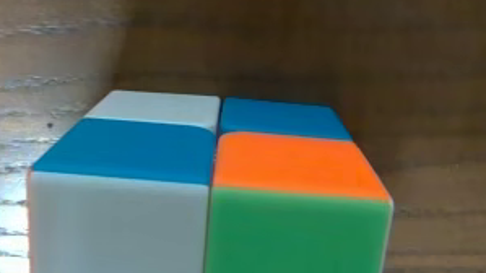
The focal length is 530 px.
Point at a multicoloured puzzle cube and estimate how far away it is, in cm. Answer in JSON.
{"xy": [200, 223], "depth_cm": 7.2}
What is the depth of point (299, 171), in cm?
7.7
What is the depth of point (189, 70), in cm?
11.7
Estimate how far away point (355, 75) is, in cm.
11.6
